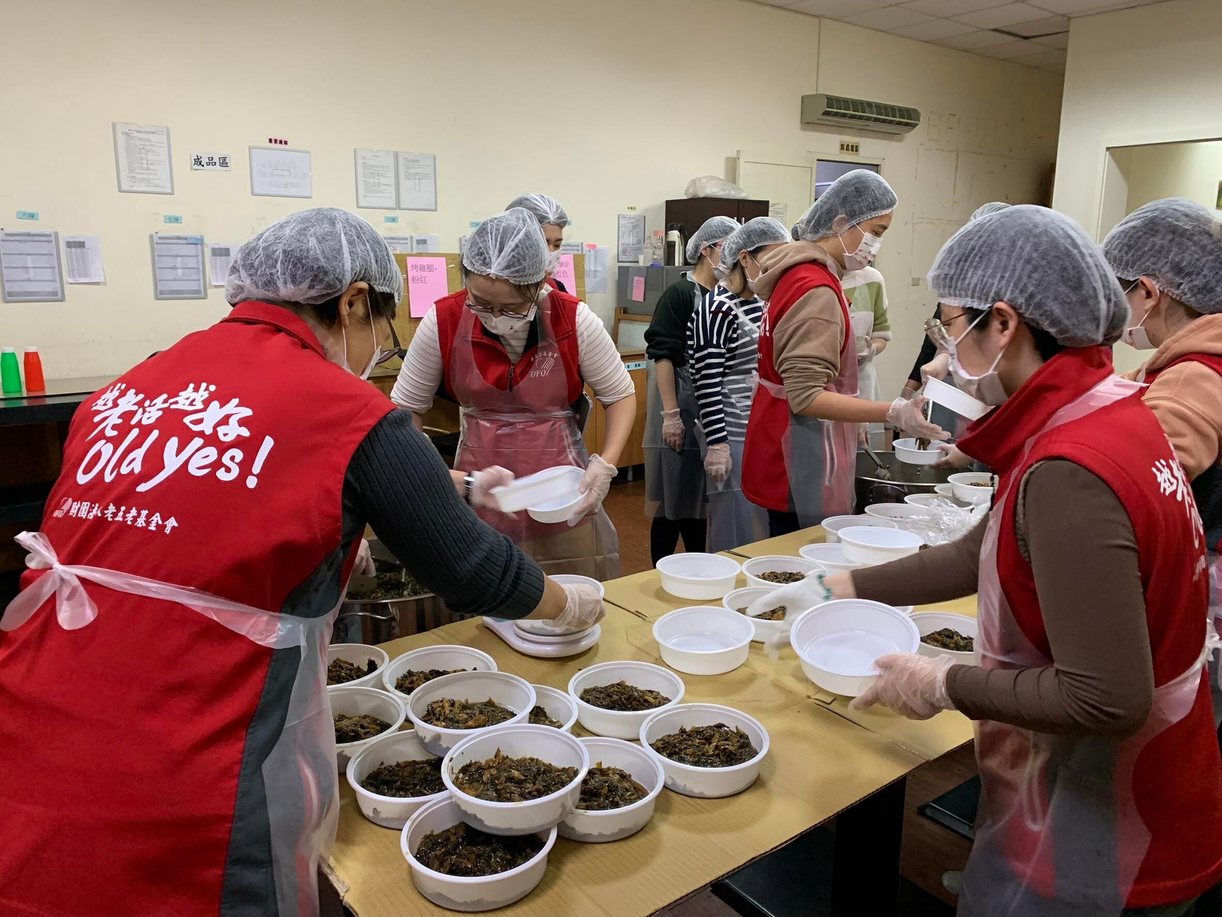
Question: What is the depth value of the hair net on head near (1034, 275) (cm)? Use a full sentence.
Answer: The estimated depth of the hair net on head near (1034, 275) from the camera is 128.6cm.

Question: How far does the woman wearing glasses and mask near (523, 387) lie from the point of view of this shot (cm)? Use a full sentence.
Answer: The z-distance from the camera to the woman wearing glasses and mask near (523, 387) is 228.7cm.

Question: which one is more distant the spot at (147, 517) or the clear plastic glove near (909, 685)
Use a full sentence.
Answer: Between the spot at (147, 517) and the clear plastic glove near (909, 685), the object deeper in the scene is the clear plastic glove near (909, 685).

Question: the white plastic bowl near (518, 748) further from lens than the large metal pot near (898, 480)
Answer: no

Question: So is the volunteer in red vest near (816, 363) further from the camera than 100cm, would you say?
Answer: yes

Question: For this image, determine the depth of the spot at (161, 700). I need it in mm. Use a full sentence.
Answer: Looking through the camera, the spot at (161, 700) is about 1174mm away.

